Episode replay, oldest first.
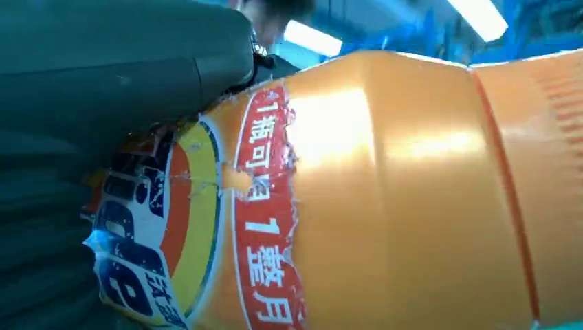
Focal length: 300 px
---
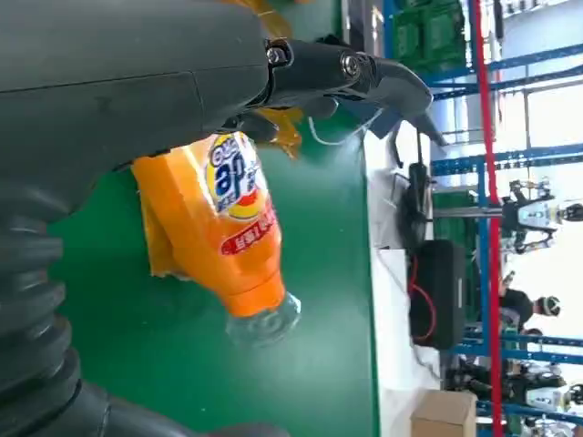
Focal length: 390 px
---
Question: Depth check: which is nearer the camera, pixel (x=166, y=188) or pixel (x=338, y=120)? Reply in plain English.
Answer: It looks like pixel (x=166, y=188) is nearer.

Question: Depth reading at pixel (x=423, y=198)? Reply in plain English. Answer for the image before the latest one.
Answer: I'd say 7.2 cm.

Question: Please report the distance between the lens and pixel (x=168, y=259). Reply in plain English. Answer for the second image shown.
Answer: The camera is 30.8 cm from pixel (x=168, y=259).

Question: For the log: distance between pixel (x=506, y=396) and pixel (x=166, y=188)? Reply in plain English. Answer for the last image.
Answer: Approximately 388.5 cm.

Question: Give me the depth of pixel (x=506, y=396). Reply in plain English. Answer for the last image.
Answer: About 322.5 cm.

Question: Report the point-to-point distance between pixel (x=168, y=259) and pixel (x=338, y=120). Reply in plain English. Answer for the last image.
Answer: They're about 39.7 cm apart.

